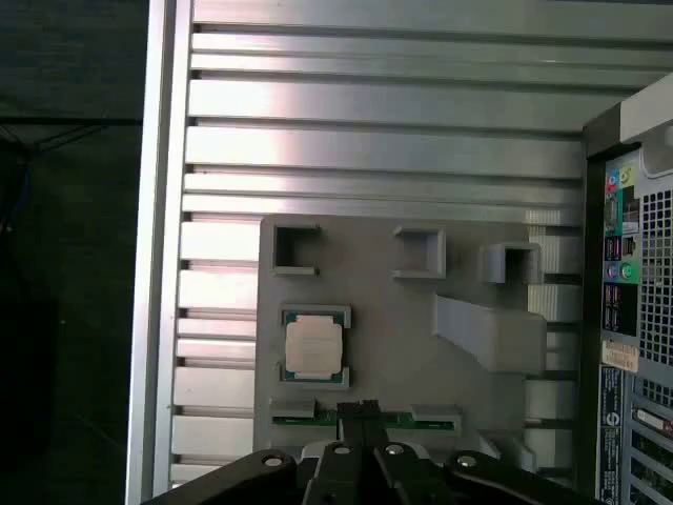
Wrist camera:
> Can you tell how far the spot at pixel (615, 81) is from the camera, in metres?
around 0.347 metres
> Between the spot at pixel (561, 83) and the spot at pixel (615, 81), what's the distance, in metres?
around 0.046 metres
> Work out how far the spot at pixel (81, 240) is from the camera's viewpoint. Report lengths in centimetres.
around 120.2 centimetres
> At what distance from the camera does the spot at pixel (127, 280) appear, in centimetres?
around 119.3 centimetres
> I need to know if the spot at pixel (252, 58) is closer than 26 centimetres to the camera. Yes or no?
no
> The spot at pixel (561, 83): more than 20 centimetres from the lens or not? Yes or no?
yes
